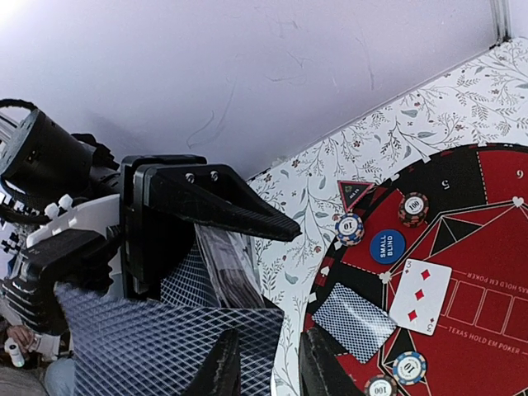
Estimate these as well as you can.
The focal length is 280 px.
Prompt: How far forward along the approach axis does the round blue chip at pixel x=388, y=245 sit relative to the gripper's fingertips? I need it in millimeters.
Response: Approx. 220 millimeters

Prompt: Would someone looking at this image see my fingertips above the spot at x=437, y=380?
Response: Yes

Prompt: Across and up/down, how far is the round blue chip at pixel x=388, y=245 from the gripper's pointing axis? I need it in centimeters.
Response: 16.1 centimeters to the right, 11.7 centimeters down

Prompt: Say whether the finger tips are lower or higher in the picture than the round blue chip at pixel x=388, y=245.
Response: Lower

